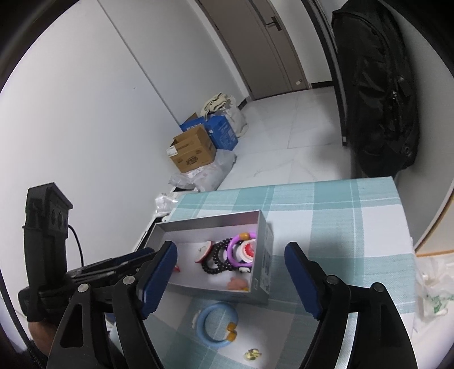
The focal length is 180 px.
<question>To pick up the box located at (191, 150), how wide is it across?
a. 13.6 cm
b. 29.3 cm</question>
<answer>b</answer>
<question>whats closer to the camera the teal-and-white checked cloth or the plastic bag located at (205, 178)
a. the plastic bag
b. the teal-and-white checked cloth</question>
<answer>b</answer>
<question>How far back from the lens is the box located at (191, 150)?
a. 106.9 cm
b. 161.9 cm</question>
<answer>a</answer>
